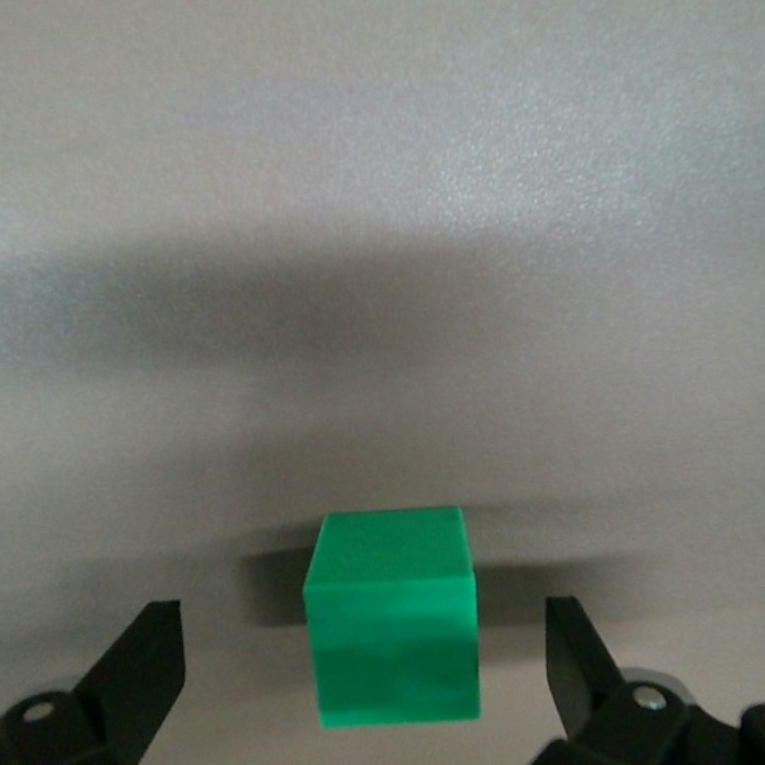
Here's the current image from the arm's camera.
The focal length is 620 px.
(1) Determine the vertical component, in the gripper camera image, of the small bright green solid cube's offset from the gripper's pointing line. Use centimetres. A rough figure will do. Spell it out.
Solution: Two centimetres up.
